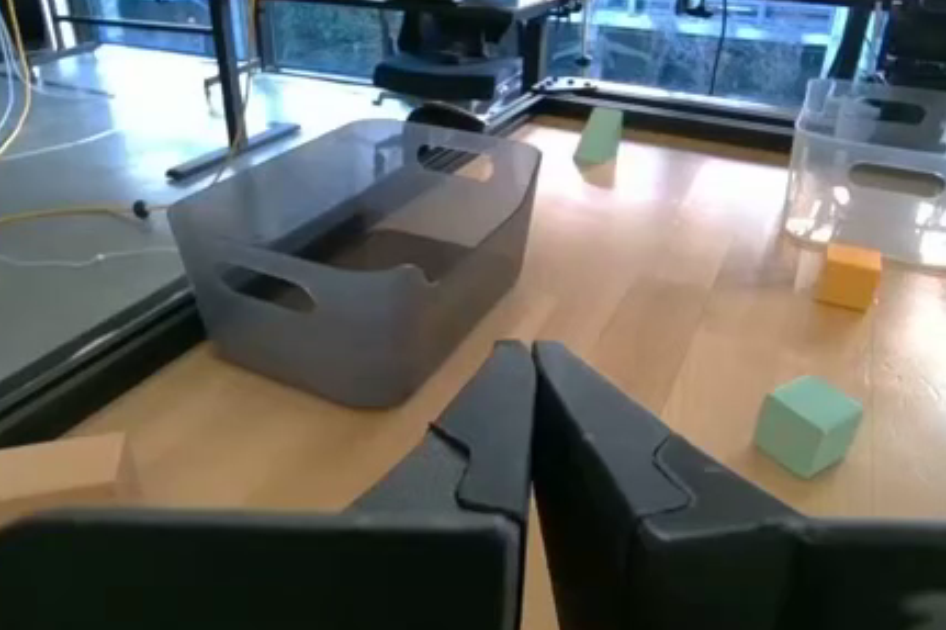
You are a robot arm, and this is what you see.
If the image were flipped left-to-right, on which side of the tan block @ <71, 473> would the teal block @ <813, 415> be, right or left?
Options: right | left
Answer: left
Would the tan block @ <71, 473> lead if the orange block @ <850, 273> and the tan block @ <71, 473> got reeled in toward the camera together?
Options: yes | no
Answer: yes
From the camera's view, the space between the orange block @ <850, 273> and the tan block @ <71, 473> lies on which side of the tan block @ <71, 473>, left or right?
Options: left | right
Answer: right
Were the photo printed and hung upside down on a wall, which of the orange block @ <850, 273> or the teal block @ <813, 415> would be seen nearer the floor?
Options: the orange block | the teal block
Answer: the orange block
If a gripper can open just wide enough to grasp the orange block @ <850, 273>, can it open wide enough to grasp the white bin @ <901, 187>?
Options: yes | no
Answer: no
